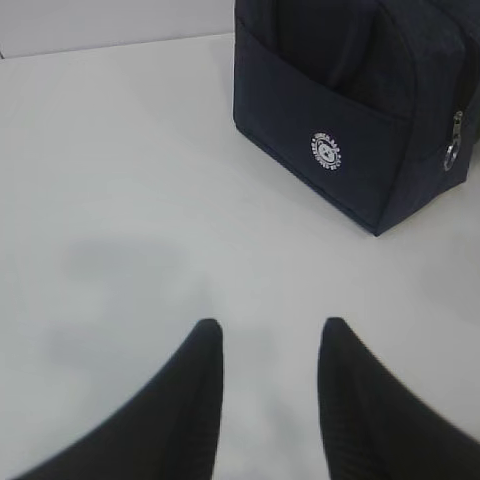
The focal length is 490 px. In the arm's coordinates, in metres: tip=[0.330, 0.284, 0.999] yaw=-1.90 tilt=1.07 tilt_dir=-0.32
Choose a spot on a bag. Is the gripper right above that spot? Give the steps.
Bag: pixel (367, 95)
Spot straight below the gripper: below the picture
Error right in the picture ≈ 0.071 m
Error up in the picture ≈ 0.255 m
Picture right, in the arm's axes = (cos(yaw), sin(yaw)) = (cos(-1.90), sin(-1.90)) = (-0.323, -0.946)
Picture up, in the arm's axes = (-sin(yaw), cos(yaw)) = (0.946, -0.323)
Move = error right × picture right + error up × picture up = 0.071 × (-0.323, -0.946) + 0.255 × (0.946, -0.323) = (0.218, -0.150) m
Target = tip + move = (0.330, 0.284) + (0.218, -0.150) = (0.548, 0.134) m
Length of the move = √(0.218² + (-0.150)²) = 0.265 m
Lined up (within 0.02 m)? 0.265 ≥ 0.02, so no
